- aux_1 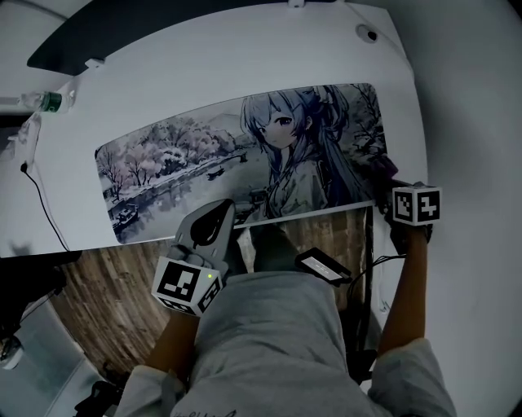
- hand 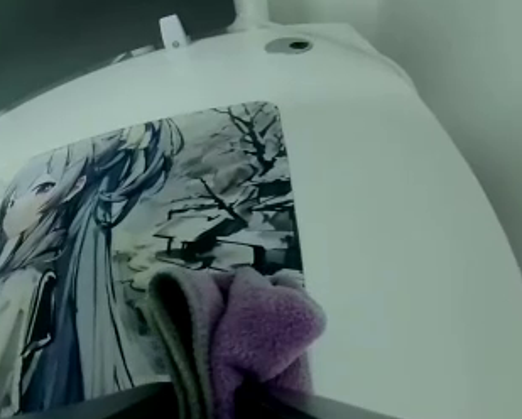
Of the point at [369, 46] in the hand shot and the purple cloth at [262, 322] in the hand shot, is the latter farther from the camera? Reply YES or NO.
NO.
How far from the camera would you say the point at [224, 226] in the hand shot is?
Roughly 6.6 in.
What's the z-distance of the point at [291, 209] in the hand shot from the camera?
Roughly 6.7 in.
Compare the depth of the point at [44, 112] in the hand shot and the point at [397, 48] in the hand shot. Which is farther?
The point at [44, 112] in the hand shot.
